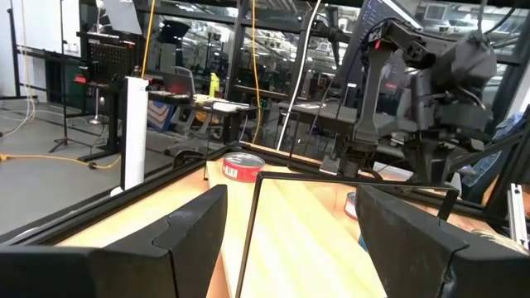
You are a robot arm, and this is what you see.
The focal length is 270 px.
(1) Checking alignment with the small red-sided tin at <243, 165>: does the arm go left or right?
Solution: Left.
(2) Is the small red-sided tin at <243, 165> still farther away than 280 mm along the line the tool tip is pointing? Answer yes or no.
Solution: Yes.
